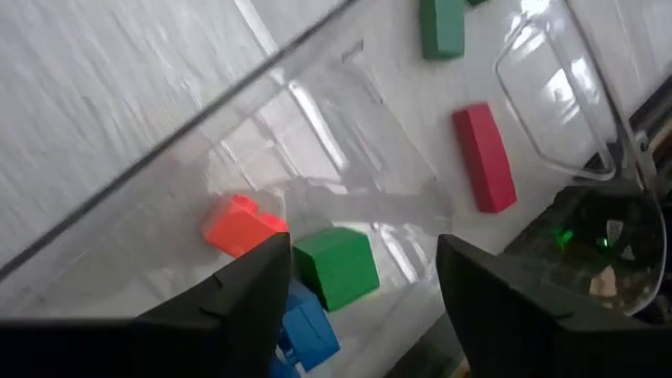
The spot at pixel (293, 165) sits 0.182 m from the camera.
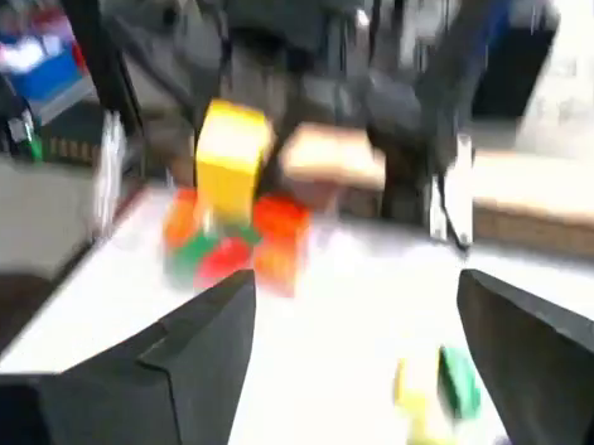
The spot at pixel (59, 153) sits 0.613 m from the camera.
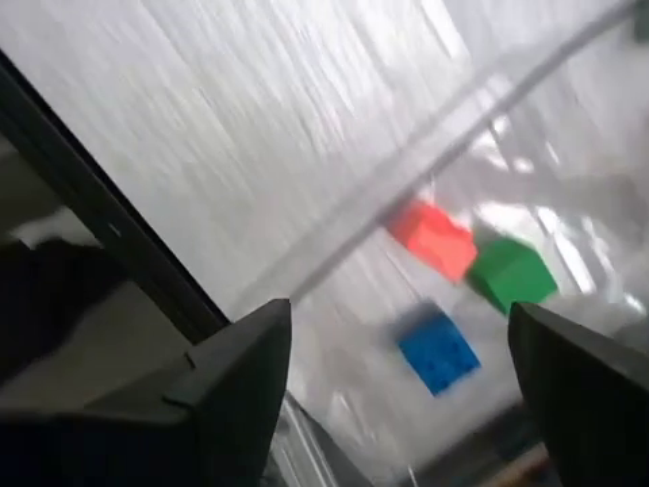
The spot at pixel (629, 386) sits 0.064 m from the camera.
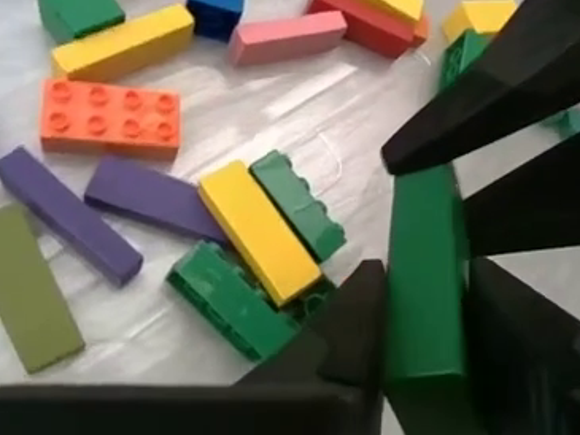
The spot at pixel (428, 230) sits 0.108 m from the camera.
